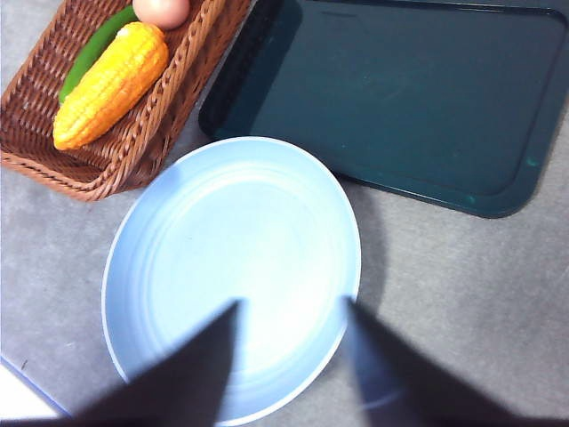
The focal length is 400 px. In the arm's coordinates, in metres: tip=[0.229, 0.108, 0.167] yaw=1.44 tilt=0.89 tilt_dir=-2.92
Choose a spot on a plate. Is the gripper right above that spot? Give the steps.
Plate: at (247, 220)
Where the gripper would land: (385, 357)
Error right in the picture ≈ -0.093 m
Error up in the picture ≈ 0.102 m
Picture right, in the arm's axes = (cos(yaw), sin(yaw)) = (cos(1.44), sin(1.44)) = (0.130, 0.991)
Picture up, in the arm's axes = (-sin(yaw), cos(yaw)) = (-0.991, 0.130)
Move = error right × picture right + error up × picture up = -0.093 × (0.130, 0.991) + 0.102 × (-0.991, 0.130) = (-0.113, -0.079) m
Goal = tip + move = (0.229, 0.108) + (-0.113, -0.079) = (0.116, 0.029) m
Length of the move = √((-0.113)² + (-0.079)²) = 0.138 m
Lined up (within 0.02 m)? 0.138 ≥ 0.02, so no
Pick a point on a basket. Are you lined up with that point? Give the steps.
Basket: at (123, 160)
Where the gripper would land: (385, 357)
Error right in the picture ≈ -0.163 m
Error up in the picture ≈ 0.134 m
Picture right, in the arm's axes = (cos(yaw), sin(yaw)) = (cos(1.44), sin(1.44)) = (0.130, 0.991)
Picture up, in the arm's axes = (-sin(yaw), cos(yaw)) = (-0.991, 0.130)
Move = error right × picture right + error up × picture up = -0.163 × (0.130, 0.991) + 0.134 × (-0.991, 0.130) = (-0.154, -0.144) m
Goal = tip + move = (0.229, 0.108) + (-0.154, -0.144) = (0.075, -0.036) m
Length of the move = √((-0.154)² + (-0.144)²) = 0.211 m
Lined up (within 0.02 m)? 0.211 ≥ 0.02, so no
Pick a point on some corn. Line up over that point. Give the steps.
Corn: at (133, 61)
Where the gripper would land: (385, 357)
Error right in the picture ≈ -0.180 m
Error up in the picture ≈ 0.241 m
Picture right, in the arm's axes = (cos(yaw), sin(yaw)) = (cos(1.44), sin(1.44)) = (0.130, 0.991)
Picture up, in the arm's axes = (-sin(yaw), cos(yaw)) = (-0.991, 0.130)
Move = error right × picture right + error up × picture up = -0.180 × (0.130, 0.991) + 0.241 × (-0.991, 0.130) = (-0.262, -0.147) m
Goal = tip + move = (0.229, 0.108) + (-0.262, -0.147) = (-0.033, -0.039) m
Length of the move = √((-0.262)² + (-0.147)²) = 0.300 m
Lined up already (within 0.02 m)? 0.300 ≥ 0.02, so no
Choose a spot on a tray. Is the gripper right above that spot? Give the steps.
Tray: at (429, 101)
Where the gripper would land: (385, 357)
Error right in the picture ≈ 0.050 m
Error up in the picture ≈ 0.171 m
Picture right, in the arm's axes = (cos(yaw), sin(yaw)) = (cos(1.44), sin(1.44)) = (0.130, 0.991)
Picture up, in the arm's axes = (-sin(yaw), cos(yaw)) = (-0.991, 0.130)
Move = error right × picture right + error up × picture up = 0.050 × (0.130, 0.991) + 0.171 × (-0.991, 0.130) = (-0.163, 0.072) m
Goal = tip + move = (0.229, 0.108) + (-0.163, 0.072) = (0.066, 0.180) m
Length of the move = √((-0.163)² + 0.072²) = 0.178 m
Lined up (within 0.02 m)? 0.178 ≥ 0.02, so no
